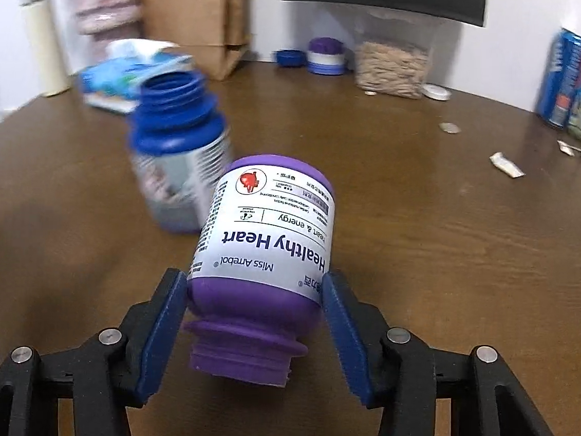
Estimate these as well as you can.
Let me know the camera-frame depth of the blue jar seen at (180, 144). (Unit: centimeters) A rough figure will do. Estimated at 17 cm.
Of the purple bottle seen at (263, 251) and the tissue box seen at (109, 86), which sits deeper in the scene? The tissue box lies farther out.
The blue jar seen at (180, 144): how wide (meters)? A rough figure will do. 0.06 m
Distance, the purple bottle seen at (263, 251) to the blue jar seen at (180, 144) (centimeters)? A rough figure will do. About 8 cm, straight-line.
